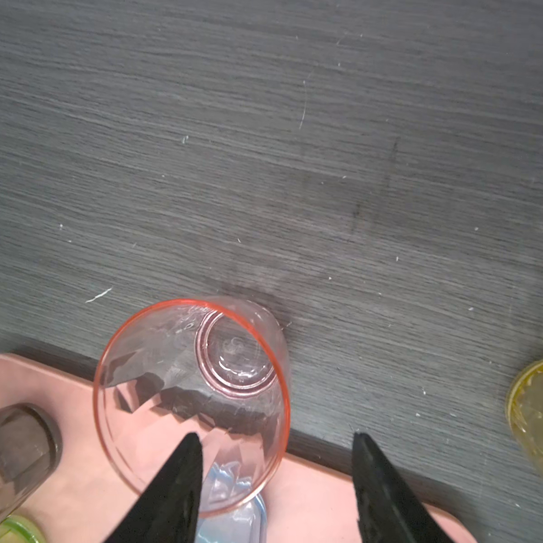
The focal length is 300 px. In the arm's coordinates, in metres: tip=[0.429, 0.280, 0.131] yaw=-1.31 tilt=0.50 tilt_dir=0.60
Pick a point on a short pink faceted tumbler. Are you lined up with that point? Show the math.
Short pink faceted tumbler: at (192, 368)
Going straight down, the gripper lands at: (306, 354)
Gap right in the image ~ -0.079 m
Gap up in the image ~ -0.011 m
Image right, in the arm's axes = (cos(yaw), sin(yaw)) = (cos(-1.31), sin(-1.31)) = (0.258, -0.966)
Image up, in the arm's axes = (-sin(yaw), cos(yaw)) = (0.966, 0.258)
Move = gap right * image right + gap up * image up = -0.079 * (0.258, -0.966) + (-0.011) * (0.966, 0.258) = (-0.031, 0.073) m
New position = tip + move = (0.429, 0.280) + (-0.031, 0.073) = (0.398, 0.353) m
Length of the move = sqrt((-0.031)**2 + 0.073**2) = 0.079 m
Lined up (within 0.02 m)? 0.079 >= 0.02, so no
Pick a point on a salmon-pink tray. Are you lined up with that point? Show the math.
Salmon-pink tray: at (81, 502)
Going straight down, the gripper lands at: (306, 354)
Gap right in the image ~ -0.169 m
Gap up in the image ~ -0.111 m
Image right, in the arm's axes = (cos(yaw), sin(yaw)) = (cos(-1.31), sin(-1.31)) = (0.258, -0.966)
Image up, in the arm's axes = (-sin(yaw), cos(yaw)) = (0.966, 0.258)
Move = gap right * image right + gap up * image up = -0.169 * (0.258, -0.966) + (-0.111) * (0.966, 0.258) = (-0.151, 0.135) m
New position = tip + move = (0.429, 0.280) + (-0.151, 0.135) = (0.278, 0.415) m
Length of the move = sqrt((-0.151)**2 + 0.135**2) = 0.203 m
Lined up (within 0.02 m)? 0.203 >= 0.02, so no
